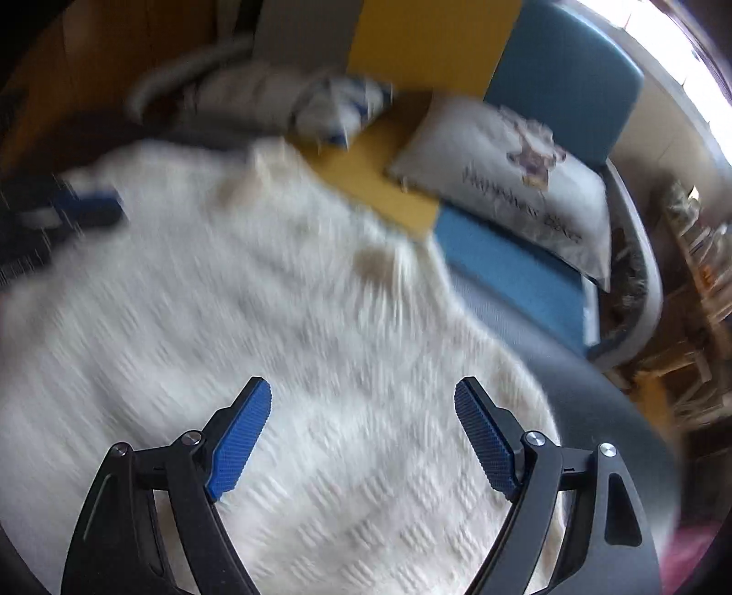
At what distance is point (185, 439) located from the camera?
65 mm

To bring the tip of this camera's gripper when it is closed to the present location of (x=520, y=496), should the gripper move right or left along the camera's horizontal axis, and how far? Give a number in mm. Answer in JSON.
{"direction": "right", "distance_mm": 38}

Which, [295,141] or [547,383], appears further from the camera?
[295,141]

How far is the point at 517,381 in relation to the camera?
6.25 inches

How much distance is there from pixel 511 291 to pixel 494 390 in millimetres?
318

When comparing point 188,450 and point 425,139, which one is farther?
point 425,139

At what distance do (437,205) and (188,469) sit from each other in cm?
52.2

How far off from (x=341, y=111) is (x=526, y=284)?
47.6 centimetres

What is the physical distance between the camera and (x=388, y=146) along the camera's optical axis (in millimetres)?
554

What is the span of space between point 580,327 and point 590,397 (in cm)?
33.8

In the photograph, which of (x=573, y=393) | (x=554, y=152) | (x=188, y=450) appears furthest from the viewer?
(x=554, y=152)

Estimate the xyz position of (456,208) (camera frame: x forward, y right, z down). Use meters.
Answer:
(0.489, 0.183, -0.186)

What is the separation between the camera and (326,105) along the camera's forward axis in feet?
1.482

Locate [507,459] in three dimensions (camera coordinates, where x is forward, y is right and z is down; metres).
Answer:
(0.064, 0.042, 0.044)

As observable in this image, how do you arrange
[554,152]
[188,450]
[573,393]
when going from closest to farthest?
[188,450]
[573,393]
[554,152]

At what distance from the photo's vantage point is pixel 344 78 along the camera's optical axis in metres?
0.497

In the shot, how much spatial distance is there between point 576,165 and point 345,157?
1.680 ft

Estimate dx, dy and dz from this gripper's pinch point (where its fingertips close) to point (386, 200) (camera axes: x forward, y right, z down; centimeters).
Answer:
(34.4, 4.6, -22.4)

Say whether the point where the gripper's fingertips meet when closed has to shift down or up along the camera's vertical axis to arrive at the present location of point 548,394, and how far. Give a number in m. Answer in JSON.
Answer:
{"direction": "down", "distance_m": 0.027}

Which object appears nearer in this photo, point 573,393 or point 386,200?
point 573,393

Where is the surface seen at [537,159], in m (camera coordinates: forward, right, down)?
(0.412, 0.345, -0.287)

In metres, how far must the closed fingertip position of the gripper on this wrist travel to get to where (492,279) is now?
0.375

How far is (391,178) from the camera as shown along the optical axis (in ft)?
1.649

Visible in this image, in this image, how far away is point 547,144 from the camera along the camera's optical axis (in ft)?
1.389

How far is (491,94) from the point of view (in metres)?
0.473

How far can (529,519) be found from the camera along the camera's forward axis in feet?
0.132

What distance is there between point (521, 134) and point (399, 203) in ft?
1.037
